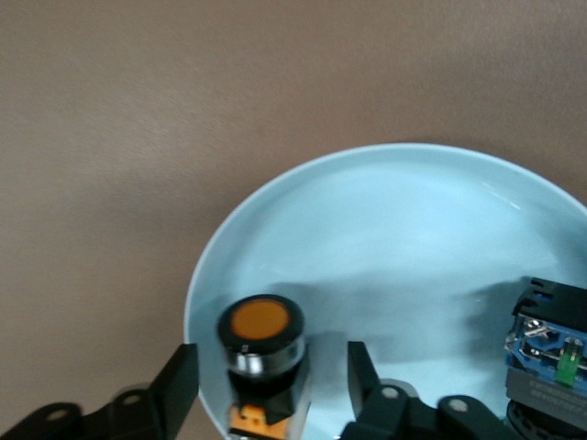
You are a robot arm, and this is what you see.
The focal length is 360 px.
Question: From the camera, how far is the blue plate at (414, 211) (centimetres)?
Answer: 14.4 centimetres.

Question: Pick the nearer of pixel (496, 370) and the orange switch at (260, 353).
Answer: The orange switch at (260, 353).

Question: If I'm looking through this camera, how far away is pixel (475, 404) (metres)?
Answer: 0.102 metres.

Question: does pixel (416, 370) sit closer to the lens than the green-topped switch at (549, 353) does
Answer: No.

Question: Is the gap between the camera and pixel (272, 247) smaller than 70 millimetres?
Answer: No.

